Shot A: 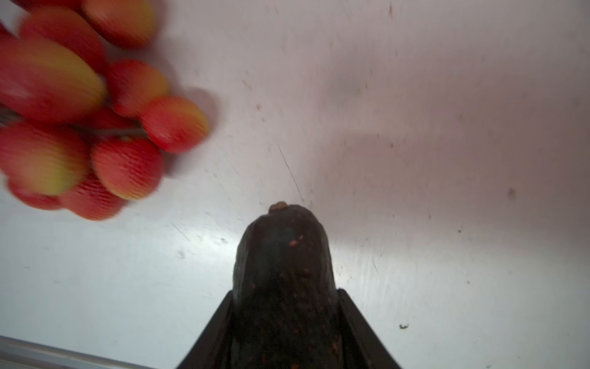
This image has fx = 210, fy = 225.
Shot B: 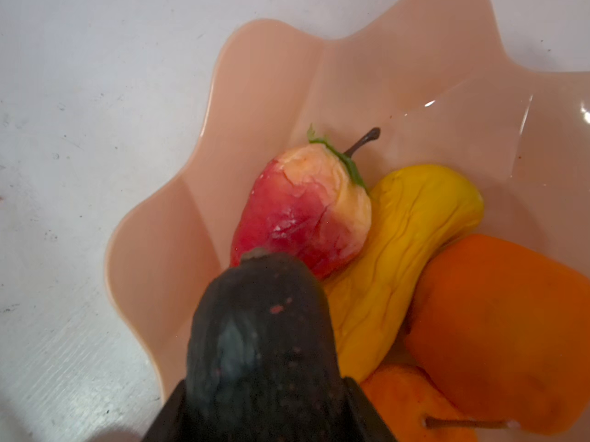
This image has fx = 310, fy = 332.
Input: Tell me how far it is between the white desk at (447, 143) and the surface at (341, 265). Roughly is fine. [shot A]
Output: Estimated: 12 cm.
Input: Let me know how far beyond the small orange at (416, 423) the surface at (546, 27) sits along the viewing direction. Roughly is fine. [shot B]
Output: Something like 10 cm.
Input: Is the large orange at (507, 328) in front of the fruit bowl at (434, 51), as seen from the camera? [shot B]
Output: yes
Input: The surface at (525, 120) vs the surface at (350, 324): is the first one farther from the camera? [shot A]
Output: yes
